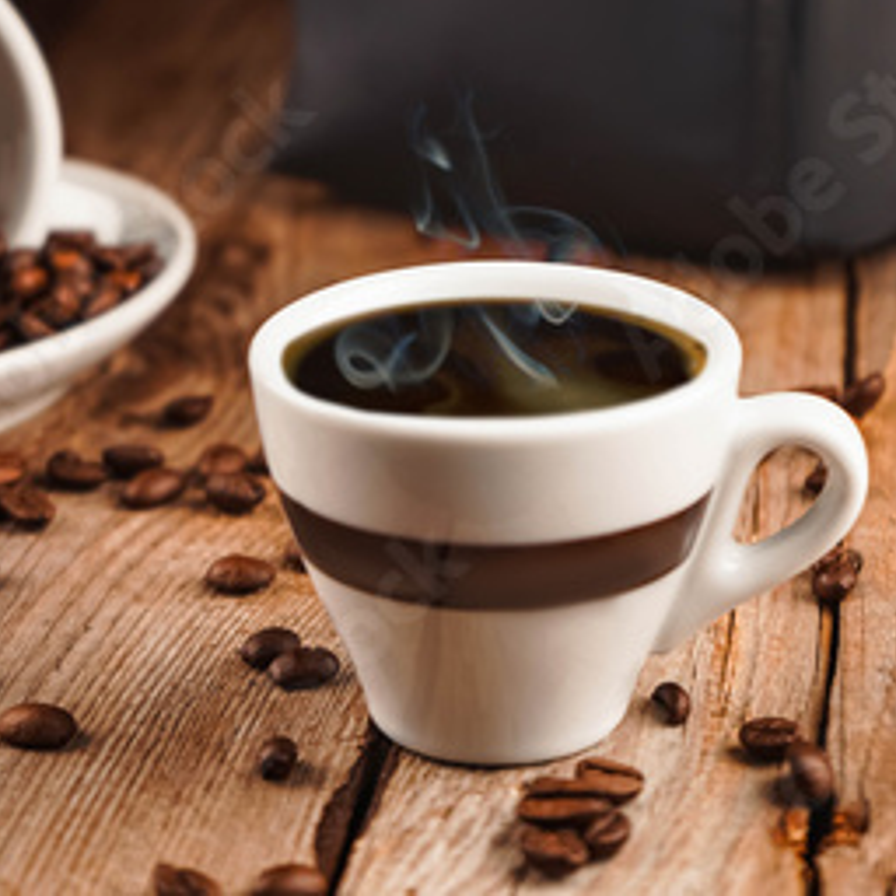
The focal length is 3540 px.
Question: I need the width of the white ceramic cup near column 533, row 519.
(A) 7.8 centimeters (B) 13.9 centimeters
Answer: (A) 7.8 centimeters

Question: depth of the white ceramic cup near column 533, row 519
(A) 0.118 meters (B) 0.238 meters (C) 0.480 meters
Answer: (C) 0.480 meters

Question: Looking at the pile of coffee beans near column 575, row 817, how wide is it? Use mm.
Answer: 19 millimeters

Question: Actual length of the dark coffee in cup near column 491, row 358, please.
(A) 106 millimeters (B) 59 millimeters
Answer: (B) 59 millimeters

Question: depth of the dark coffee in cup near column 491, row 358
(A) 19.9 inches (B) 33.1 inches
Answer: (A) 19.9 inches

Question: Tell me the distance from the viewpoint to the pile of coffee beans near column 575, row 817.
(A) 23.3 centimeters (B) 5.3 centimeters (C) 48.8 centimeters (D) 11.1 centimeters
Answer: (C) 48.8 centimeters

